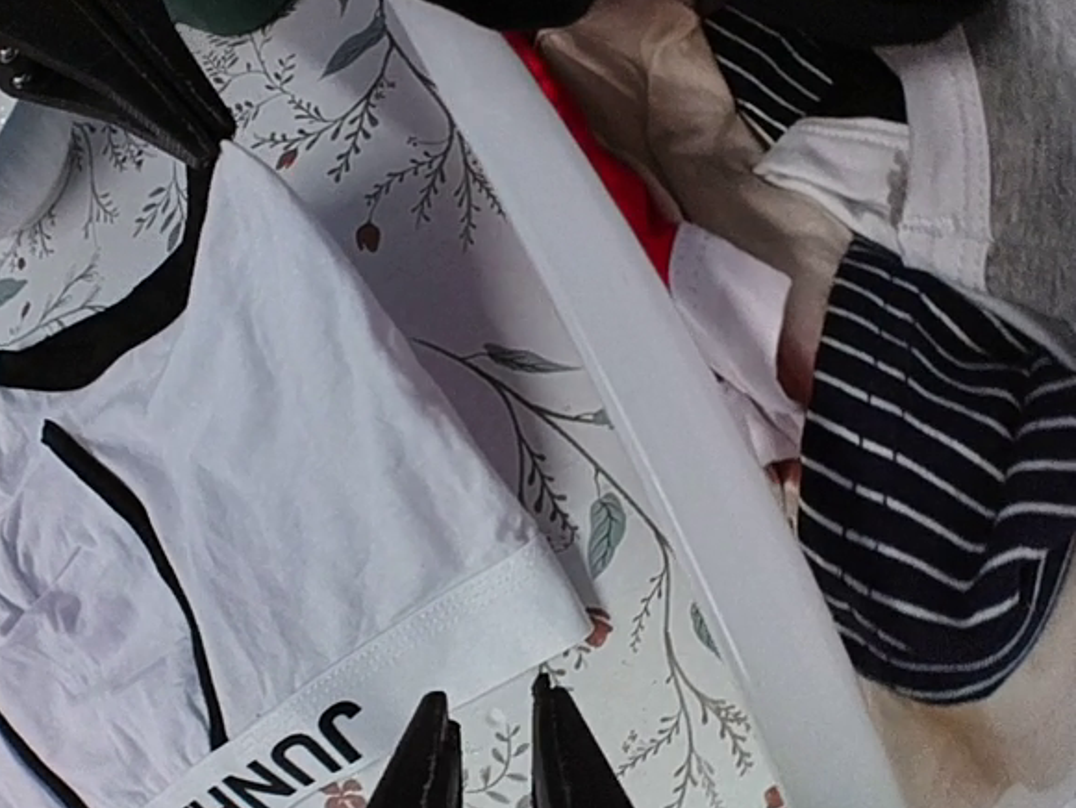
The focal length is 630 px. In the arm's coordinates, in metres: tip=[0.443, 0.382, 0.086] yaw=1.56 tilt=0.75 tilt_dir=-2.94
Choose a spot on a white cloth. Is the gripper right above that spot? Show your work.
White cloth: pixel (358, 566)
Where the gripper would land: (546, 658)
Gap right in the image: about -0.051 m
Gap up in the image: about 0.026 m
Image right, in the arm's axes = (cos(yaw), sin(yaw)) = (cos(1.56), sin(1.56)) = (0.011, 1.000)
Image up, in the arm's axes = (-sin(yaw), cos(yaw)) = (-1.000, 0.011)
Move = gap right * image right + gap up * image up = -0.051 * (0.011, 1.000) + 0.026 * (-1.000, 0.011) = (-0.027, -0.051) m
New position = tip + move = (0.443, 0.382) + (-0.027, -0.051) = (0.416, 0.331) m
Length of the move = sqrt((-0.027)^2 + (-0.051)^2) = 0.058 m
Lined up (within 0.02 m)? 0.058 >= 0.02, so no
